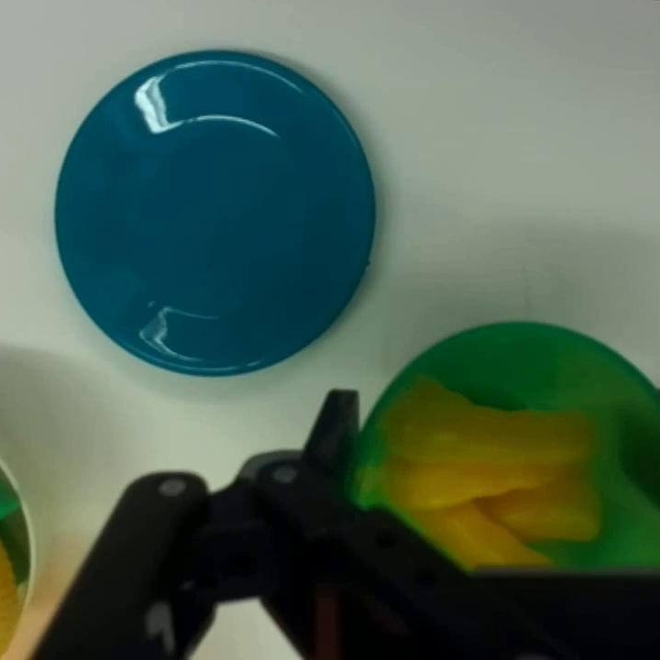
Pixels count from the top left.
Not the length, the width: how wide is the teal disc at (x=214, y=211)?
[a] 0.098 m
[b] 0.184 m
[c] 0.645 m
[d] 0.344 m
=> [a] 0.098 m
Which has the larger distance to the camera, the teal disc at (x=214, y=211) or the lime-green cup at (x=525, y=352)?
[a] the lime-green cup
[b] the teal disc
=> [b] the teal disc
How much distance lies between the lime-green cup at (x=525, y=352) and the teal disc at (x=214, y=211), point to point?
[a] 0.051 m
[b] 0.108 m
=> [b] 0.108 m
